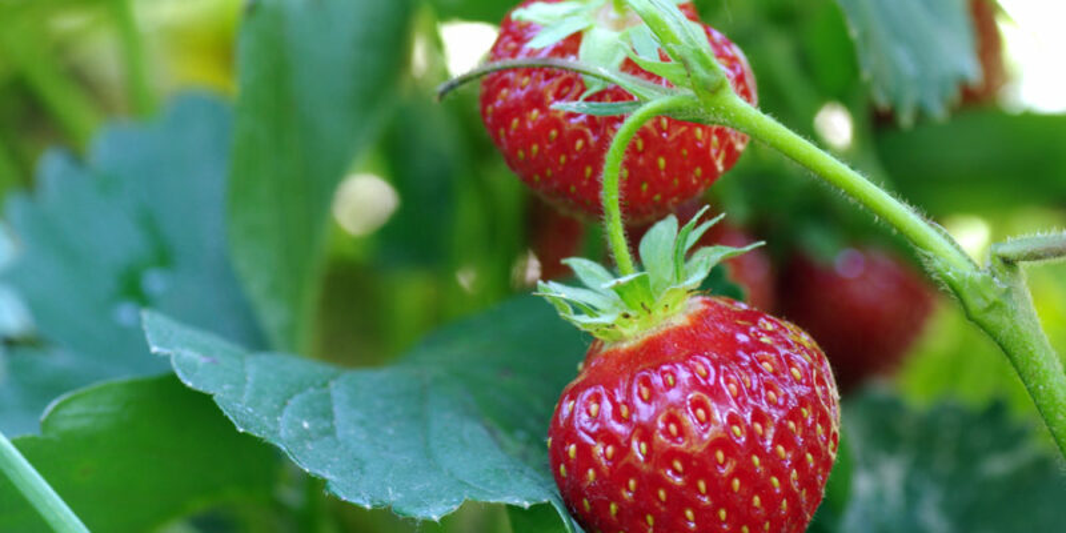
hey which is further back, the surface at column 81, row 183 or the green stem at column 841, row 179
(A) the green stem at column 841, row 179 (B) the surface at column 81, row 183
B
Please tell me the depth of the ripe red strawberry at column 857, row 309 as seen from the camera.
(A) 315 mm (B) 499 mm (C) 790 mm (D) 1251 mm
A
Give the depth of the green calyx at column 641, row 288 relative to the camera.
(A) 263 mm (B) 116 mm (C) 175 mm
C
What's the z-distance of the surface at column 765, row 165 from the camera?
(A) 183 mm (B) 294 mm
B
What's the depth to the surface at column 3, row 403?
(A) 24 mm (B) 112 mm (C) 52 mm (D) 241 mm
D
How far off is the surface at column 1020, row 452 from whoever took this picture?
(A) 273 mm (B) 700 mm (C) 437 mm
A
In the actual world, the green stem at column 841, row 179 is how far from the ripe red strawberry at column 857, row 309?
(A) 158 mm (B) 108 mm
A
